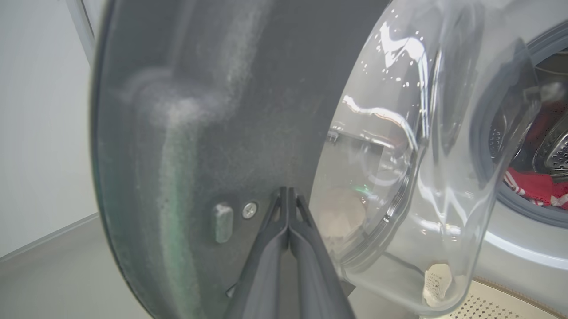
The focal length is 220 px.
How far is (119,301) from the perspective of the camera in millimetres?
478

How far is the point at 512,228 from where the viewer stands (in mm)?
382

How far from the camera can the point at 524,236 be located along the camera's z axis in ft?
1.222

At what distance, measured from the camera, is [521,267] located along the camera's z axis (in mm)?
390

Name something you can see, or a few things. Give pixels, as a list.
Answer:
- stiff open door (199,110)

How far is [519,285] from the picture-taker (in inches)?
15.66

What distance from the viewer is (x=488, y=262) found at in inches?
16.69

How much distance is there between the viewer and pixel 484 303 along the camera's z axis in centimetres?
43.6

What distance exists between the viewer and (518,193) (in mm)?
370
